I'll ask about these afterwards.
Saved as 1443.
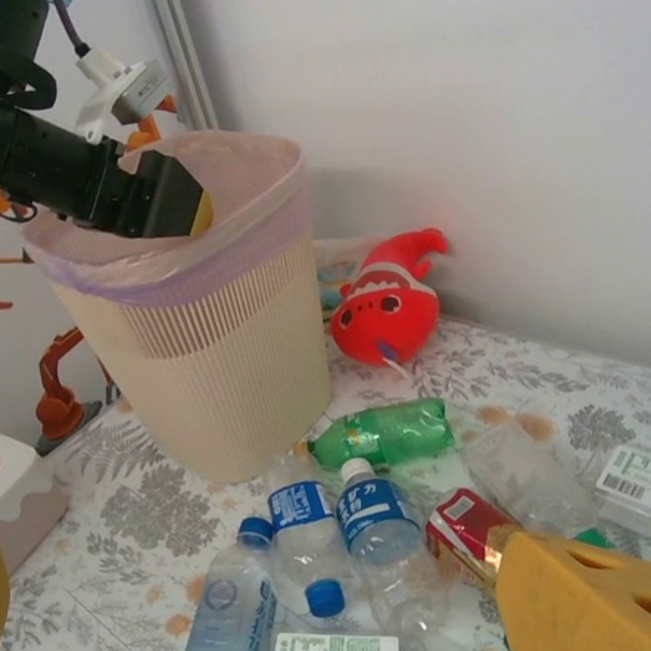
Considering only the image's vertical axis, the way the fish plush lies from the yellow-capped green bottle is up.
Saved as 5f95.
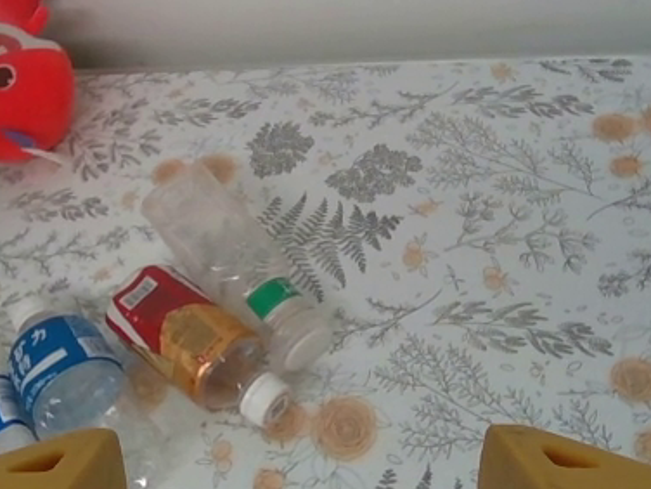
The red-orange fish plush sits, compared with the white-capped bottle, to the left in the photo.
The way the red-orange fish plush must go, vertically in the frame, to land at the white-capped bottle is down.
